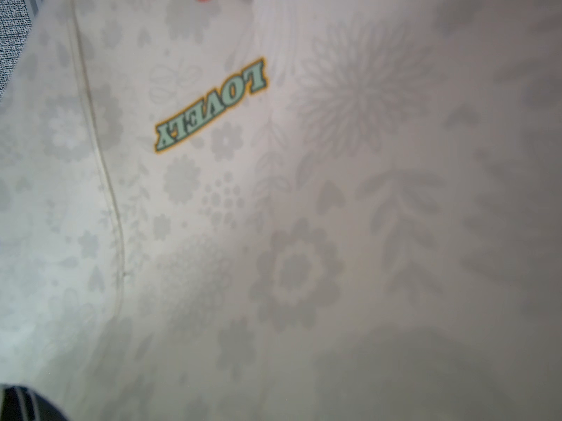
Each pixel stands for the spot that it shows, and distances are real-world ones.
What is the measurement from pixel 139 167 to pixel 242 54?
0.093m

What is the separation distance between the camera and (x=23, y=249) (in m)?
0.168

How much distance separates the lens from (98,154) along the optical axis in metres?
0.154

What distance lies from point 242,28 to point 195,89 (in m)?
0.038

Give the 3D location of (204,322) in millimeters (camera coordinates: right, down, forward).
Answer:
(-41, 56, 127)

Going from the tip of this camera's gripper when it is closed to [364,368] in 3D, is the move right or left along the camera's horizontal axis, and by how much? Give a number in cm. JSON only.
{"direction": "right", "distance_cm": 3.0}

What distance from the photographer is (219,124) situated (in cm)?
12.6

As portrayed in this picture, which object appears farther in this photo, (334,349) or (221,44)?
(221,44)

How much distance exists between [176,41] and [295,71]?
0.073 m

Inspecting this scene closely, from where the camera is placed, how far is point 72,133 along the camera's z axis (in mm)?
156

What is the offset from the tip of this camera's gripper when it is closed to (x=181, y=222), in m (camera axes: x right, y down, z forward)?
(-0.056, -0.041, 0.047)

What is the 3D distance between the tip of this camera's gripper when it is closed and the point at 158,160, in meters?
0.114

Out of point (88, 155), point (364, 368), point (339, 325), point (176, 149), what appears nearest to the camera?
point (364, 368)

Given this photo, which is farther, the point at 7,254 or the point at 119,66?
the point at 7,254

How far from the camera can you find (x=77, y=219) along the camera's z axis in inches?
6.66

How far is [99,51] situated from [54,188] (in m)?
0.100

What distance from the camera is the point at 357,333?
87 millimetres

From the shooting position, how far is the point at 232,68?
0.118 m

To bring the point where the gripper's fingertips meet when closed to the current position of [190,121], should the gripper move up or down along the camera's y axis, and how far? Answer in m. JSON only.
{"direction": "up", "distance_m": 0.095}

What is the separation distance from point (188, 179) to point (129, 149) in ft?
0.160

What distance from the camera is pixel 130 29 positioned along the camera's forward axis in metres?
0.127

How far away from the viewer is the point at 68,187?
0.543ft

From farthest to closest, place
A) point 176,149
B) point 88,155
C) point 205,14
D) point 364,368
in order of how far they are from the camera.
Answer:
point 88,155 → point 176,149 → point 205,14 → point 364,368

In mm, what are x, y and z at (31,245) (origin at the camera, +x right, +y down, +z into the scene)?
(-188, 25, 169)

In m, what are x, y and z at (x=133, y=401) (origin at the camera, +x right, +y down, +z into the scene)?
(-0.088, 0.107, 0.140)

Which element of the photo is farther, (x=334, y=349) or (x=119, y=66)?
(x=119, y=66)

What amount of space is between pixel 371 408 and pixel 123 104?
7.14 inches
